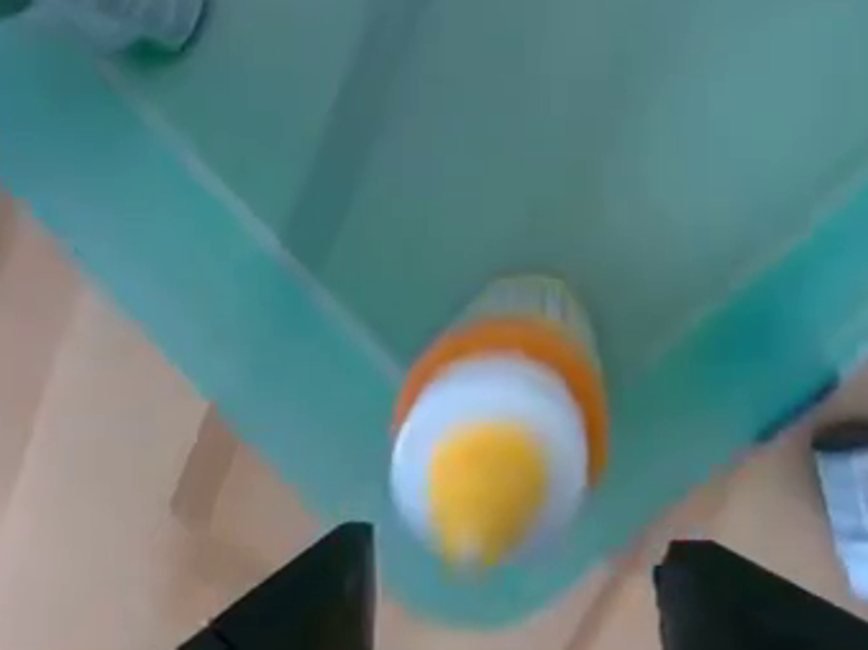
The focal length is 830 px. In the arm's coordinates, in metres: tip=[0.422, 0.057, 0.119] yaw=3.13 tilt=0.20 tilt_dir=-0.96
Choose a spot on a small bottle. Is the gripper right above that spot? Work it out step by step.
Small bottle: at (861, 474)
Spot straight below the gripper: (540, 421)
Offset right in the image ≈ 0.072 m
Offset up in the image ≈ -0.008 m
Image right, in the arm's axes = (cos(yaw), sin(yaw)) = (cos(3.13), sin(3.13)) = (-1.000, 0.012)
Image up, in the arm's axes = (-sin(yaw), cos(yaw)) = (-0.012, -1.000)
Move = offset right · image right + offset up · image up = 0.072 · (-1.000, 0.012) + (-0.008) · (-0.012, -1.000) = (-0.072, 0.009) m
Target = tip + move = (0.422, 0.057) + (-0.072, 0.009) = (0.350, 0.066) m
Distance to move = √((-0.072)² + 0.009²) = 0.073 m
Lined up (within 0.02 m)? 0.073 ≥ 0.02, so no
